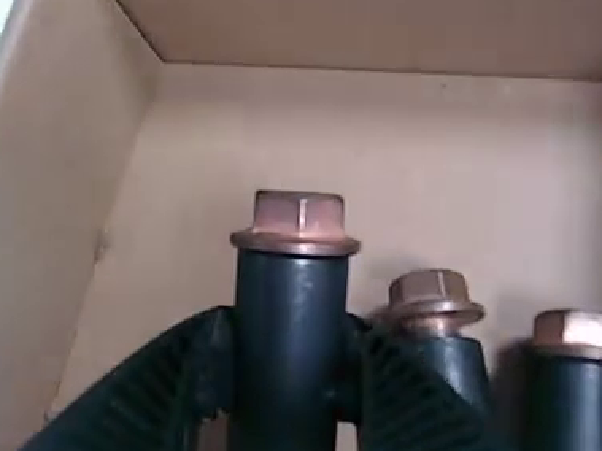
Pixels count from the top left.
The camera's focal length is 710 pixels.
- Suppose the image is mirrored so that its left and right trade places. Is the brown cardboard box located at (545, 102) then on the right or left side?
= left
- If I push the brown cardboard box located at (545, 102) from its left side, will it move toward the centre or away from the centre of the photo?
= away from the centre
